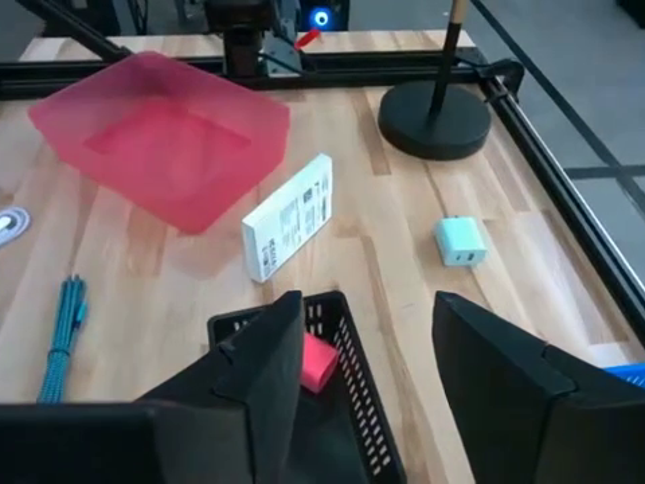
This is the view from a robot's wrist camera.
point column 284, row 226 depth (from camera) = 42.0 cm
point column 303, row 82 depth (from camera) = 66.7 cm
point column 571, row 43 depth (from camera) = 281.1 cm
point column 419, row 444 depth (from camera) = 34.6 cm
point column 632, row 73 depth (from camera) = 256.0 cm
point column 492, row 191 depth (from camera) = 53.4 cm
